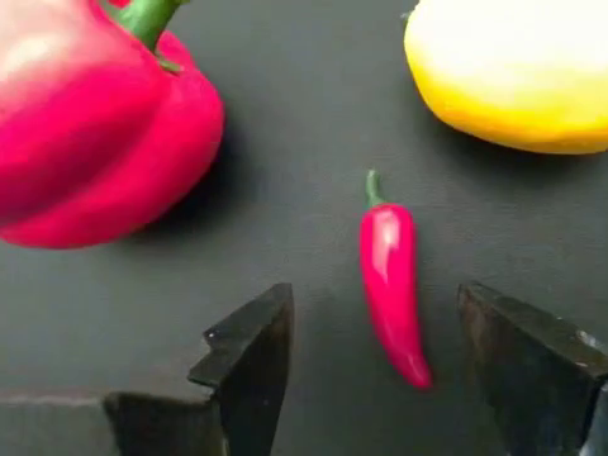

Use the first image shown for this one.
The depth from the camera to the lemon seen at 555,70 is 8.3 cm.
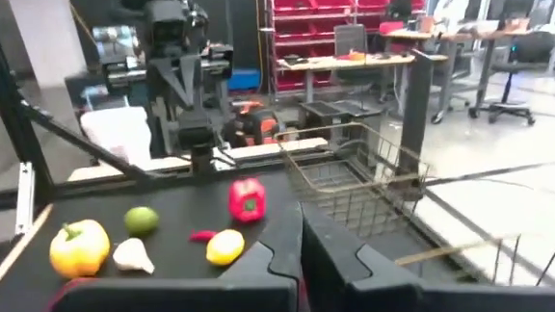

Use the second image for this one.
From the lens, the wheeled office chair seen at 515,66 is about 348.5 cm away.
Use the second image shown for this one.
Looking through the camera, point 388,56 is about 373.7 cm away.
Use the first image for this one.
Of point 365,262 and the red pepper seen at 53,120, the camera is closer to the red pepper seen at 53,120.
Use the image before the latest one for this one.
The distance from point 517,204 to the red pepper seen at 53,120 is 12.1 cm.
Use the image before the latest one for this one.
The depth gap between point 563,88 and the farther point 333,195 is 5.0 cm.
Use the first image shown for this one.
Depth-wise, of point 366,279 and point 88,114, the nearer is point 88,114.
